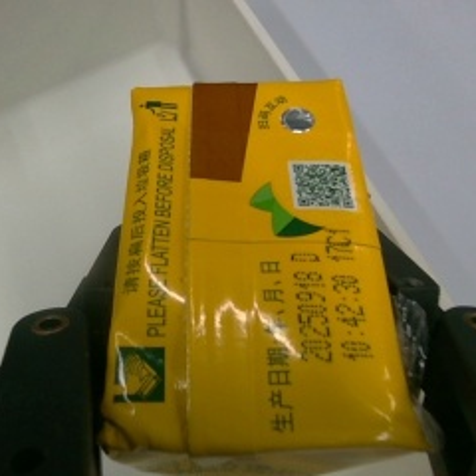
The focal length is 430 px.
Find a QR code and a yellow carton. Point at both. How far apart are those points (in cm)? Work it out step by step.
QR code: at (322, 179), depth ≈ 8.1 cm
Yellow carton: at (254, 361), depth ≈ 6.7 cm
Offset in the image plane ≈ 3.3 cm
Depth offset = 8.1 - 6.7 = 1.4 cm
Total distance = sqrt(offset in the image plane^2 + depth offset^2) = sqrt(3.3^2 + 1.4^2) = 3.6 cm
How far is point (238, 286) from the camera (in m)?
0.072
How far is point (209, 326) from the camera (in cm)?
7.0
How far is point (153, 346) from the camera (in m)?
0.069
